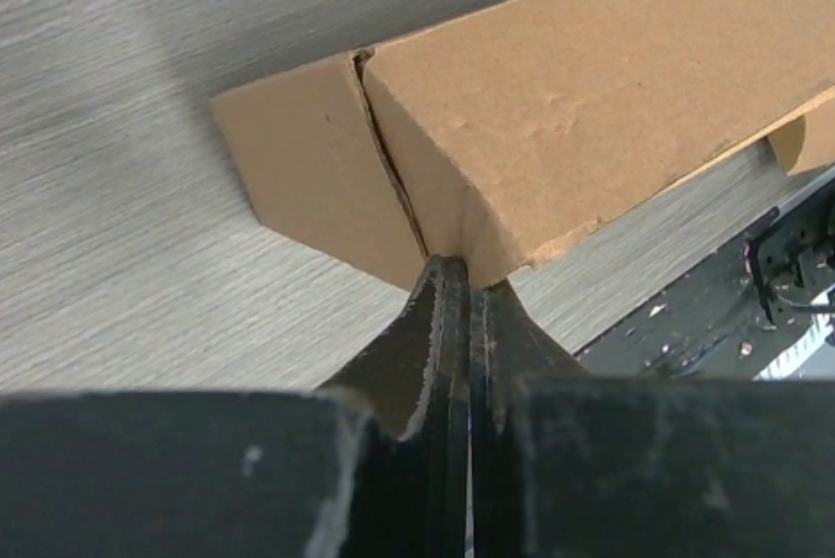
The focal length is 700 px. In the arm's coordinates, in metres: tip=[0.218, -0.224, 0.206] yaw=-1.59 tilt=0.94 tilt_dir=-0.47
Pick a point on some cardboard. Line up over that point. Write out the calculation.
Cardboard: at (490, 136)
Where the gripper would land: (370, 245)
Offset right in the image ≈ -0.003 m
Offset up in the image ≈ 0.030 m
Image right, in the arm's axes = (cos(yaw), sin(yaw)) = (cos(-1.59), sin(-1.59)) = (-0.019, -1.000)
Image up, in the arm's axes = (-sin(yaw), cos(yaw)) = (1.000, -0.019)
Move = offset right × image right + offset up × image up = -0.003 × (-0.019, -1.000) + 0.030 × (1.000, -0.019) = (0.030, 0.002) m
New position = tip + move = (0.218, -0.224) + (0.030, 0.002) = (0.248, -0.222) m
Length of the move = √(0.030² + 0.002²) = 0.030 m
Lined up to begin with (within 0.02 m)? 0.030 ≥ 0.02, so no
